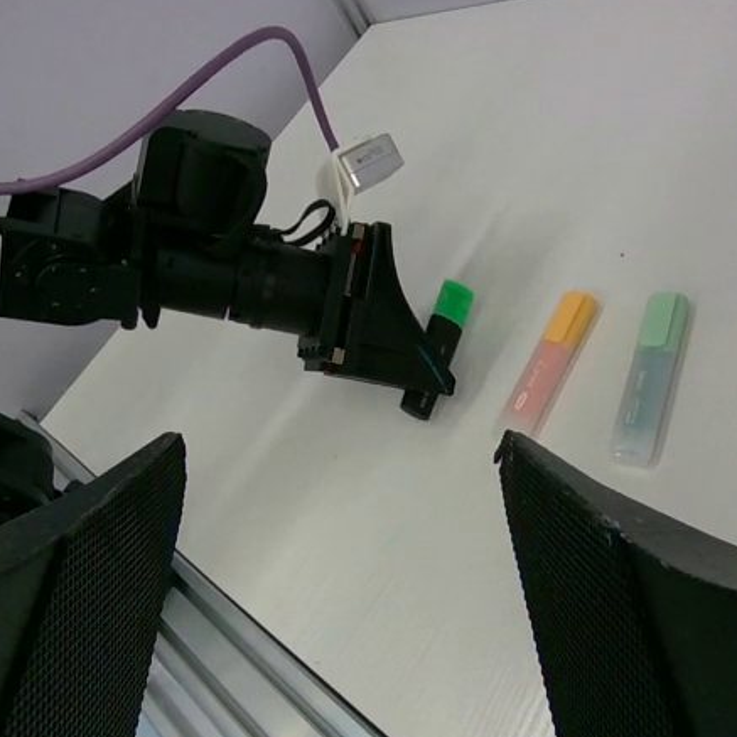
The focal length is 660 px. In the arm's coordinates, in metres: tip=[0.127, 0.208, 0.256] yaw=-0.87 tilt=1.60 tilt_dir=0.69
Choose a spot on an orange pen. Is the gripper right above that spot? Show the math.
Orange pen: pixel (540, 383)
Going straight down, the gripper lands at: (610, 708)
Error right in the picture ≈ 0.008 m, ignoring height (the point only appears left of the landing spot because of the viewpoint)
Error up in the picture ≈ 0.185 m
Picture right, in the arm's axes = (cos(yaw), sin(yaw)) = (cos(-0.87), sin(-0.87)) = (0.645, -0.764)
Picture up, in the arm's axes = (-sin(yaw), cos(yaw)) = (0.764, 0.645)
Move = error right × picture right + error up × picture up = 0.008 × (0.645, -0.764) + 0.185 × (0.764, 0.645) = (0.146, 0.113) m
New position = tip + move = (0.127, 0.208) + (0.146, 0.113) = (0.273, 0.321) m
Length of the move = √(0.146² + 0.113²) = 0.185 m
Lined up (within 0.02 m)? 0.185 ≥ 0.02, so no
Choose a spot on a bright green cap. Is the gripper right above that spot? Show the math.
Bright green cap: pixel (454, 299)
Going straight down, the gripper lands at: (610, 708)
Error right in the picture ≈ -0.034 m
Error up in the picture ≈ 0.272 m
Picture right, in the arm's axes = (cos(yaw), sin(yaw)) = (cos(-0.87), sin(-0.87)) = (0.645, -0.764)
Picture up, in the arm's axes = (-sin(yaw), cos(yaw)) = (0.764, 0.645)
Move = error right × picture right + error up × picture up = -0.034 × (0.645, -0.764) + 0.272 × (0.764, 0.645) = (0.186, 0.201) m
New position = tip + move = (0.127, 0.208) + (0.186, 0.201) = (0.313, 0.409) m
Length of the move = √(0.186² + 0.201²) = 0.274 m
Lined up (within 0.02 m)? 0.274 ≥ 0.02, so no
